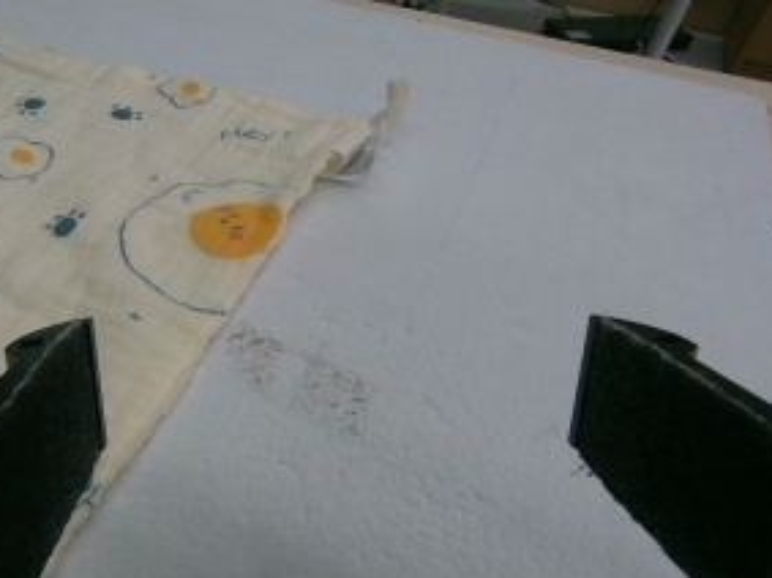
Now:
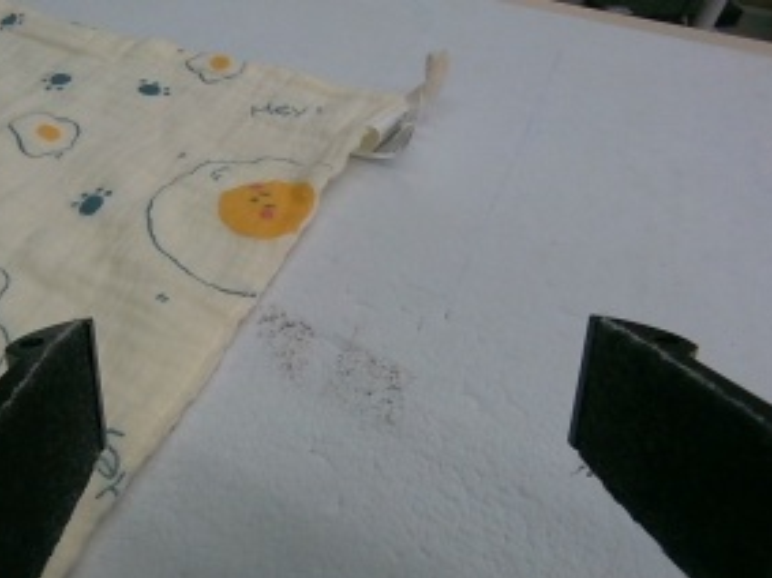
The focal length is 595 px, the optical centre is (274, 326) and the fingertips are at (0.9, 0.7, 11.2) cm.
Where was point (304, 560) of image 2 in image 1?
[272, 566]
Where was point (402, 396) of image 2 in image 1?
[366, 408]
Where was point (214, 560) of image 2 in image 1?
[186, 568]
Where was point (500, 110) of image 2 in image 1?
[458, 134]
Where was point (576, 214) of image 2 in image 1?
[530, 232]
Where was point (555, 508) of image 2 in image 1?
[509, 510]
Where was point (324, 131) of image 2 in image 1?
[291, 154]
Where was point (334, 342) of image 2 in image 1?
[300, 357]
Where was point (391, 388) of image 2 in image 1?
[355, 400]
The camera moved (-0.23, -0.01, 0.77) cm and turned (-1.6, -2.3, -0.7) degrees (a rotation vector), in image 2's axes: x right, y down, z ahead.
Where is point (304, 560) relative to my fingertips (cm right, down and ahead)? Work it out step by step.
In image 1: (272, 566)
Lens distortion: small
Corrected for the turn = (272, 566) rotated by (1.6, 2.3, 0.7) degrees = (293, 547)
Disparity in y = 547 − 560 = -13 px
Pixels from centre = 547 − 326 = 221 px
Depth = (focal length × move down − pixels from centre × move ahead) ÷ disparity = (595 × (-0.01) − 221 × 0.77) ÷ (-13) = (-5.95 − 170.17) ÷ (-13) = -176.12 ÷ (-13) = 13.5 cm
Right of the camera = (x − centre x) × depth ÷ focal length = (304 − 274) × 13.5 ÷ 595 = 0.7 cm
Down from the camera = (y − centre y) × depth ÷ focal length = (560 − 326) × 13.5 ÷ 595 = 5.3 cm
Offset = (right, down, depth) − fingertips = (0.7, 5.3, 13.5) − (0.9, 0.7, 11.2) = (-0.2, 4.6, 2.3) cm
If I closed now, would that point be between the fingertips? no
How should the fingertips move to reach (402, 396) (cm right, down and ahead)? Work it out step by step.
In image 1: (366, 408)
Lens distortion: small
Corrected for the turn = (366, 408) rotated by (1.6, 2.3, 0.7) degrees = (389, 393)
Disparity in x = 389 − 402 = -13 px
Pixels from centre = 389 − 274 = 115 px
Depth = (focal length × move right − pixels from centre × move ahead) ÷ disparity = (595 × (-0.23) − 115 × 0.77) ÷ (-13) = (-136.85 − 88.55) ÷ (-13) = -225.4 ÷ (-13) = 17.3 cm
Right of the camera = (x − centre x) × depth ÷ focal length = (402 − 274) × 17.3 ÷ 595 = 3.7 cm
Down from the camera = (y − centre y) × depth ÷ focal length = (396 − 326) × 17.3 ÷ 595 = 2.0 cm
Offset = (right, down, depth) − fingertips = (3.7, 2.0, 17.3) − (0.9, 0.7, 11.2) = (2.8, 1.3, 6.1) cm
If I closed now, would that point be between the fingertips? no
